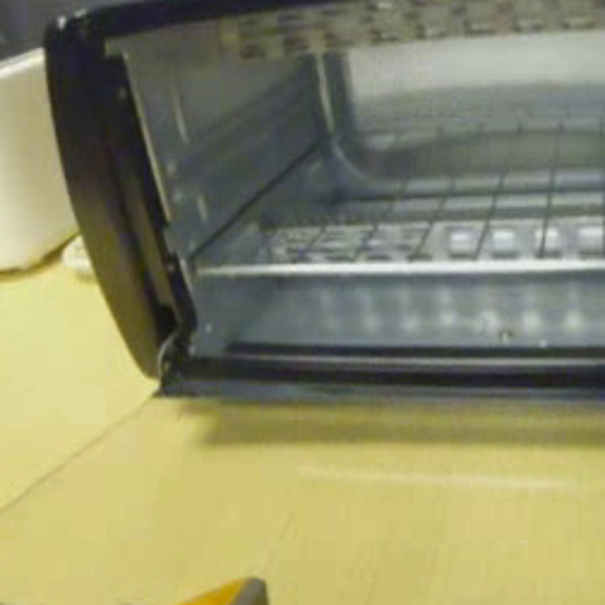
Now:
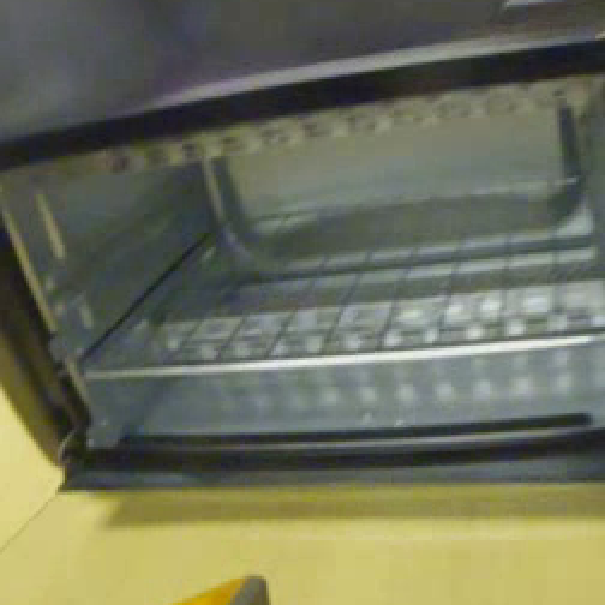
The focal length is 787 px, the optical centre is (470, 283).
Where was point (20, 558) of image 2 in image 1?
[90, 477]
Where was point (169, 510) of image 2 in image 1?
[274, 427]
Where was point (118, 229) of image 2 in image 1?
[236, 122]
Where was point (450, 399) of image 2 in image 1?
[597, 323]
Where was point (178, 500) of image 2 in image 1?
[286, 417]
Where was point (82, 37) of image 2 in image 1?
out of view
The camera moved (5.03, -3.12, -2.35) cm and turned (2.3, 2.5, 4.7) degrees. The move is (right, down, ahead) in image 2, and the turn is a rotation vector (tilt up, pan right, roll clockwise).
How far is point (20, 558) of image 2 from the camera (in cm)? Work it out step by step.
Match in image 1: (90, 477)
Lens distortion: too large to triangulate
Estimated depth ≈ 31.3 cm
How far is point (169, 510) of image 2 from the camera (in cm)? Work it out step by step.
Match in image 1: (274, 427)
Lens distortion: too large to triangulate
Estimated depth ≈ 33.3 cm
